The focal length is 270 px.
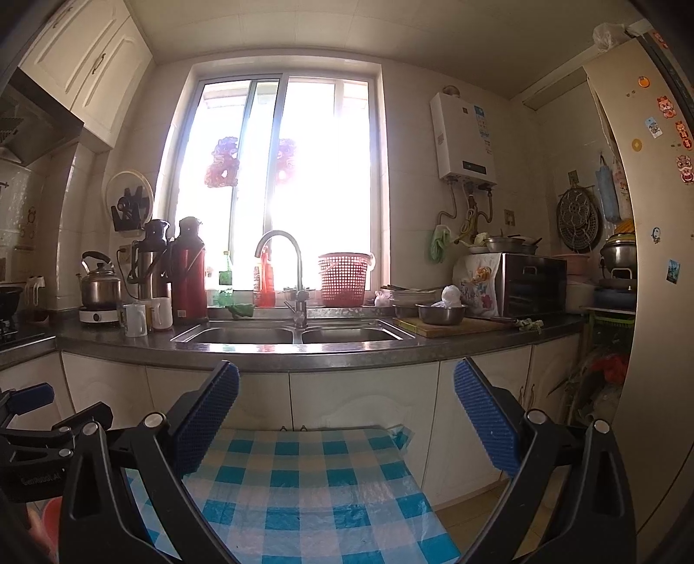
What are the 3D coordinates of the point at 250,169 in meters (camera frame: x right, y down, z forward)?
(-0.506, -0.607, 1.215)

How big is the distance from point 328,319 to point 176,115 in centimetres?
135.4

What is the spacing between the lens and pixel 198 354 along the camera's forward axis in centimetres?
55.0

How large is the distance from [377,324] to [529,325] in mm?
580

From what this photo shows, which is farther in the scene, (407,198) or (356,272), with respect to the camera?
(407,198)

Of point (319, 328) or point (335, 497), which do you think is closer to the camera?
point (335, 497)

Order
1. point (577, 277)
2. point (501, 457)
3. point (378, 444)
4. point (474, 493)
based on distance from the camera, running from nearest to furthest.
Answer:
point (501, 457), point (378, 444), point (474, 493), point (577, 277)

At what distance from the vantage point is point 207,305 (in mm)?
1062

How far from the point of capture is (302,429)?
24.56 inches

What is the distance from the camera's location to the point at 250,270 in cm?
121.5

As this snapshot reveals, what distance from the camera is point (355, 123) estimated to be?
130.5 centimetres

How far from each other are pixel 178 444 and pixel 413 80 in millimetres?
1779

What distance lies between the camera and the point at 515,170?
1.347 metres

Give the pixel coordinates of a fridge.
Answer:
[651,303]

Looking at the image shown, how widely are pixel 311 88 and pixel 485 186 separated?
1.149 meters

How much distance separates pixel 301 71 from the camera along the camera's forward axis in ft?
3.989

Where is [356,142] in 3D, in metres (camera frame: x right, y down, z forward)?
(0.043, -0.792, 1.306)

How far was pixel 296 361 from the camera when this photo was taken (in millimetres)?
596
